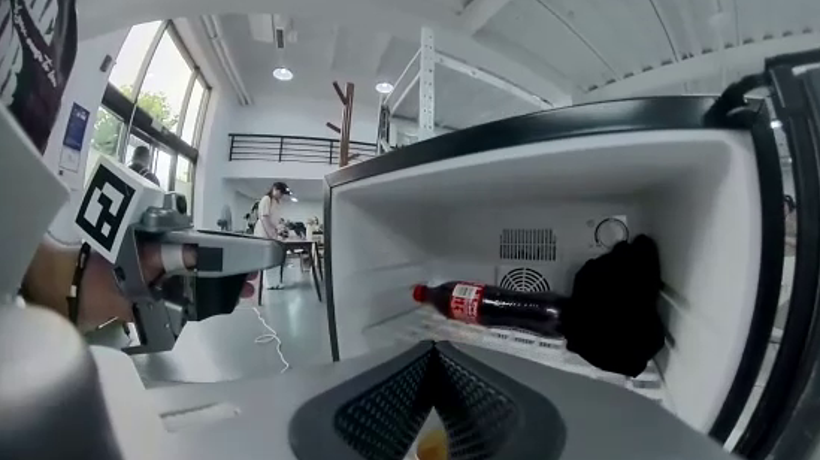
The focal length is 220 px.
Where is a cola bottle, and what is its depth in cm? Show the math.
Pixel: (460, 300)
Endpoints: (485, 325), (492, 285)
Size in pixels = sqrt((492 - 485)^2 + (325 - 285)^2) = 41 px
Physical size: about 5.6 cm
Depth = focal length * physical size / size in pixels = 220 * 5.6 / 41 = 30.0 cm
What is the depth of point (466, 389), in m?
0.074
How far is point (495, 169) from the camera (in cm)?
16.5
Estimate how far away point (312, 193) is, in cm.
572.0
